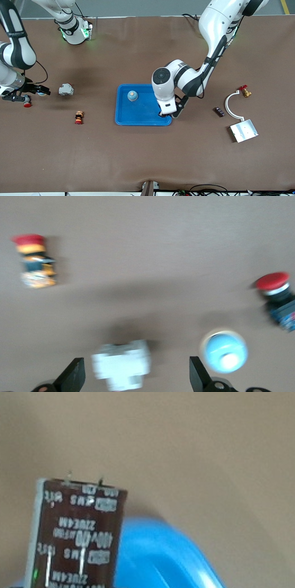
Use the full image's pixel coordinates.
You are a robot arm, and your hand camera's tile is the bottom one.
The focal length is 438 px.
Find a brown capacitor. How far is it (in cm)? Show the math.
Position in the image: (74, 552)
Edges: (29, 550), (116, 563)
Span in pixels = sqrt((116 - 29)**2 + (563 - 550)**2) = 88 px
Real span ~ 2.8 cm
Depth = focal length * real span / span in pixels = 438 * 2.8 / 88 = 13.9 cm
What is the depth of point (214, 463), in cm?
25.6
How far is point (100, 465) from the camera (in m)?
0.26
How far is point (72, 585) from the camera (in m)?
0.13
